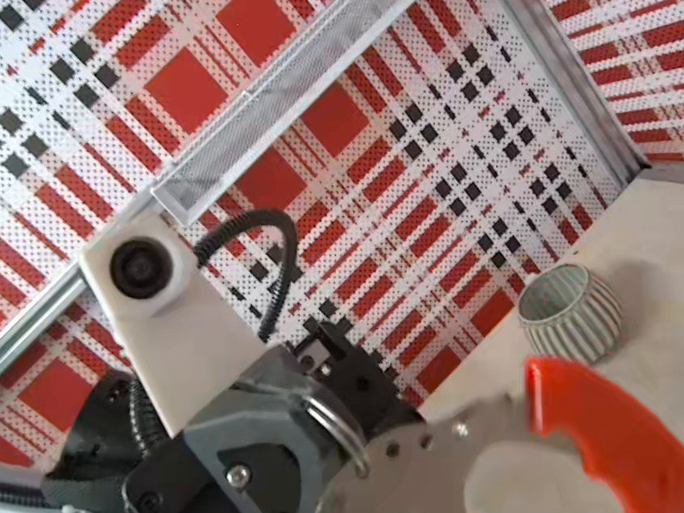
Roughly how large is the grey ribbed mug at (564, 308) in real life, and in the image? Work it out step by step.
Physical size ≈ 10.9 cm
Edges: (542, 274), (599, 359)
Size in the image = √((599 − 542)² + (359 − 274)²) = 102 px
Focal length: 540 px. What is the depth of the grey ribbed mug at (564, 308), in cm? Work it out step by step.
Distance = focal length × physical size / size in the image = 540 × 10.9 / 102 = 57.7 cm
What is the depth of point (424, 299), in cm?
79.3
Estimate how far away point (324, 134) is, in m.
0.711
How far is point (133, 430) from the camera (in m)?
0.251
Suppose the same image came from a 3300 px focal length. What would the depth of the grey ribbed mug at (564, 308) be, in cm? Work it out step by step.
Distance = focal length × physical size / size in the image = 3300 × 10.9 / 102 = 352.6 cm
